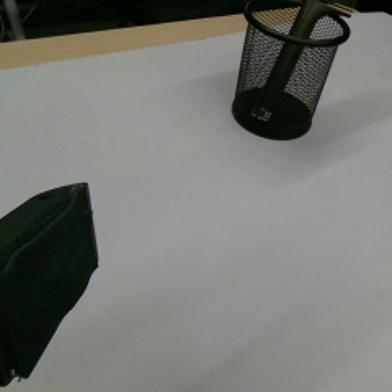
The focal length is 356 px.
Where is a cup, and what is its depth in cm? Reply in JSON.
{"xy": [291, 76], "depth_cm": 29.3}
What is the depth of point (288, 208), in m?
0.28
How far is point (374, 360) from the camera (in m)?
0.21
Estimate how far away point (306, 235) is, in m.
0.27
